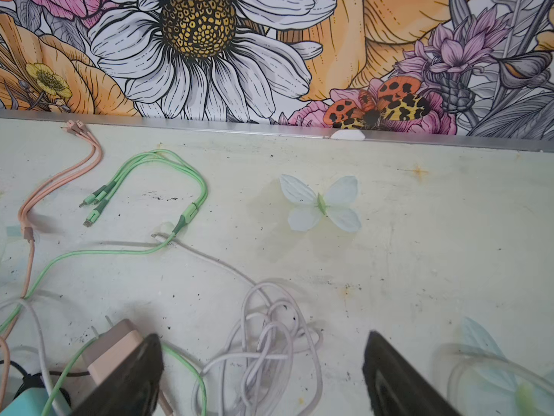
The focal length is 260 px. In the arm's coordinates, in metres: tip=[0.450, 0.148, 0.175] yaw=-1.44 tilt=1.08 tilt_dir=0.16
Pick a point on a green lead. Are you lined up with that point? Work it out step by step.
Green lead: at (189, 213)
Spot straight below the gripper: (268, 373)
Error right in the image: about -0.094 m
Error up in the image: about 0.155 m
Image right, in the arm's axes = (cos(yaw), sin(yaw)) = (cos(-1.44), sin(-1.44)) = (0.130, -0.991)
Image up, in the arm's axes = (-sin(yaw), cos(yaw)) = (0.991, 0.130)
Move = error right * image right + error up * image up = -0.094 * (0.130, -0.991) + 0.155 * (0.991, 0.130) = (0.141, 0.113) m
Target = tip + move = (0.450, 0.148) + (0.141, 0.113) = (0.591, 0.261) m
Distance to move = sqrt(0.141^2 + 0.113^2) = 0.181 m
Lined up (within 0.02 m)? 0.181 >= 0.02, so no
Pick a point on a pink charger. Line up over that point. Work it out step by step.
Pink charger: at (110, 348)
Spot straight below the gripper: (268, 373)
Error right in the image: about -0.135 m
Error up in the image: about 0.017 m
Image right, in the arm's axes = (cos(yaw), sin(yaw)) = (cos(-1.44), sin(-1.44)) = (0.130, -0.991)
Image up, in the arm's axes = (-sin(yaw), cos(yaw)) = (0.991, 0.130)
Move = error right * image right + error up * image up = -0.135 * (0.130, -0.991) + 0.017 * (0.991, 0.130) = (-0.001, 0.136) m
Target = tip + move = (0.450, 0.148) + (-0.001, 0.136) = (0.449, 0.284) m
Distance to move = sqrt((-0.001)^2 + 0.136^2) = 0.136 m
Lined up before the move (within 0.02 m)? 0.136 >= 0.02, so no
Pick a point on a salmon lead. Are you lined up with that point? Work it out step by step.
Salmon lead: at (63, 184)
Spot straight below the gripper: (268, 373)
Error right in the image: about -0.282 m
Error up in the image: about 0.210 m
Image right, in the arm's axes = (cos(yaw), sin(yaw)) = (cos(-1.44), sin(-1.44)) = (0.130, -0.991)
Image up, in the arm's axes = (-sin(yaw), cos(yaw)) = (0.991, 0.130)
Move = error right * image right + error up * image up = -0.282 * (0.130, -0.991) + 0.210 * (0.991, 0.130) = (0.171, 0.307) m
Target = tip + move = (0.450, 0.148) + (0.171, 0.307) = (0.621, 0.455) m
Distance to move = sqrt(0.171^2 + 0.307^2) = 0.351 m
Lined up (within 0.02 m)? 0.351 >= 0.02, so no
